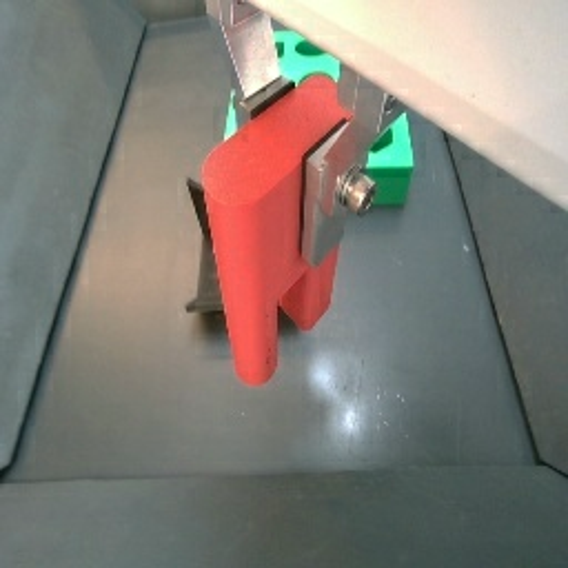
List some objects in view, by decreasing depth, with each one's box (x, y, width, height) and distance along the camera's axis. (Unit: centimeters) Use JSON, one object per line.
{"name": "green block with holes", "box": [224, 31, 191, 175], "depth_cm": 40.0}
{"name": "black plastic part", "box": [186, 178, 38, 135], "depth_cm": 38.3}
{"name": "black plastic part", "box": [251, 82, 44, 38], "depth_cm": 13.1}

